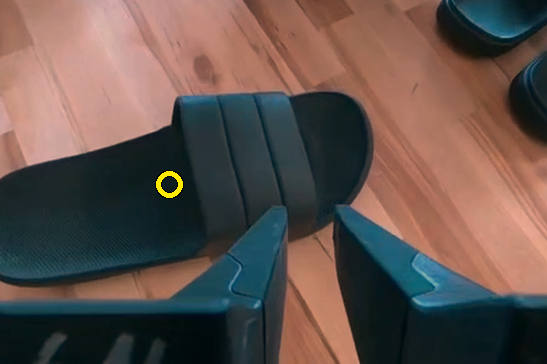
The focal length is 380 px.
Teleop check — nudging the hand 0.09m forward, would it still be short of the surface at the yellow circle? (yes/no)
yes
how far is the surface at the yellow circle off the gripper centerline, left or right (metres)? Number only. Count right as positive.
-0.084
